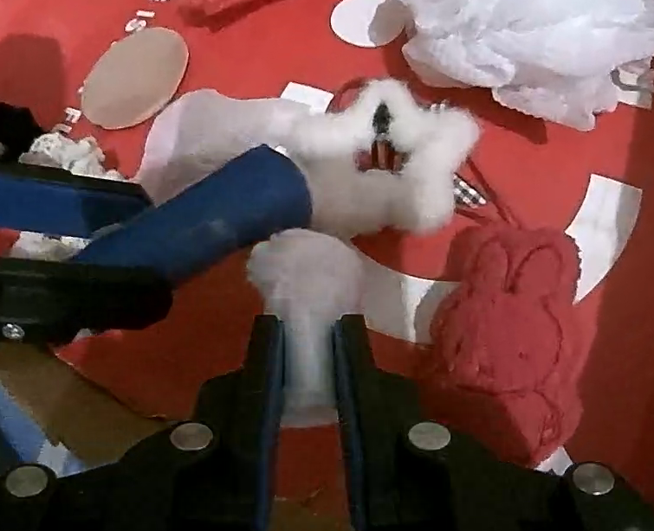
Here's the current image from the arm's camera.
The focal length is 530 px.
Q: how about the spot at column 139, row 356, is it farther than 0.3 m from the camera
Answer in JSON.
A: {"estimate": false}
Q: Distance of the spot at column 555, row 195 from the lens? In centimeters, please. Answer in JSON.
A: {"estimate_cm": 16.7}
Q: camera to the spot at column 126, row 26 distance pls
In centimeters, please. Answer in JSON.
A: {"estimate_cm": 24.3}
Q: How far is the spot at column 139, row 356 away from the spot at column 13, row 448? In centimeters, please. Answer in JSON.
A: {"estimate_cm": 7.3}
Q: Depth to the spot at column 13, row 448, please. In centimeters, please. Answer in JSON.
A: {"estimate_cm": 17.7}
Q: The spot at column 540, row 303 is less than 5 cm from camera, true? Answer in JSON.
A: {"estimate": false}
